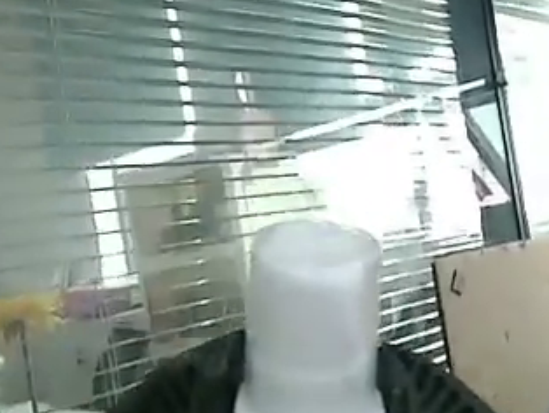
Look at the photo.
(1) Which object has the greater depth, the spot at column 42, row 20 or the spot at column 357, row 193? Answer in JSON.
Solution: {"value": "spot at column 357, row 193"}
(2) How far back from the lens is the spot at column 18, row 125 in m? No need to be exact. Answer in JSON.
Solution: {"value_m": 0.70}
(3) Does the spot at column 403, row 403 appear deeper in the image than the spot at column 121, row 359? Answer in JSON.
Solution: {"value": false}
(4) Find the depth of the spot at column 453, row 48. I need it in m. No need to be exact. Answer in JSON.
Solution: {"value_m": 1.12}
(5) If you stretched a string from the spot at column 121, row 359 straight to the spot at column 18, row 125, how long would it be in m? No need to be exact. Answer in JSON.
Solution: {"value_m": 0.22}
